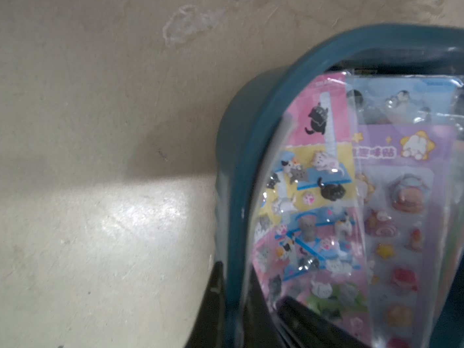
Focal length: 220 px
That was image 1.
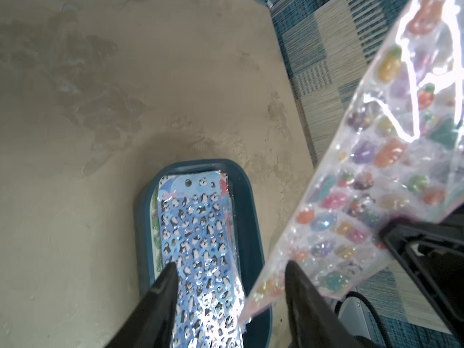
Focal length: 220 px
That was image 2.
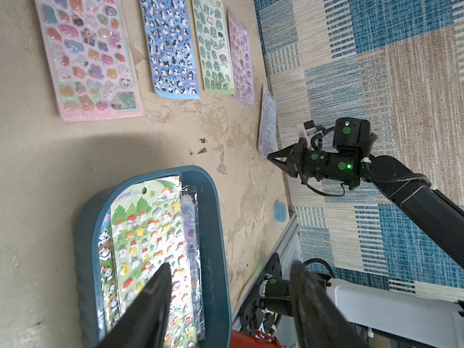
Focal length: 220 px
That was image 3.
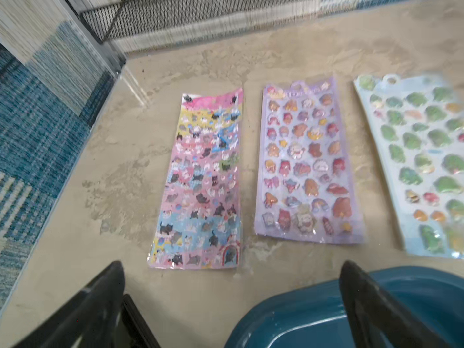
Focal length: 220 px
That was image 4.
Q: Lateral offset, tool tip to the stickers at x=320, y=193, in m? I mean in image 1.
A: It's 0.047 meters right.
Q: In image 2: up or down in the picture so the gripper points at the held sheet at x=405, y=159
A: That's a move up.
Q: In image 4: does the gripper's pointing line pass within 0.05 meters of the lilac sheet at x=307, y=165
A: Nope.
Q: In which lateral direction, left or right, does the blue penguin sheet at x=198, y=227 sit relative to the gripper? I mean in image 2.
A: Should be left.
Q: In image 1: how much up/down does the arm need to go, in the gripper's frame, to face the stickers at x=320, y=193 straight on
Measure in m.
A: Move 0.013 meters up.
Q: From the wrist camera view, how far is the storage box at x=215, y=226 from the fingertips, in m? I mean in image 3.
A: The gap is 0.214 meters.
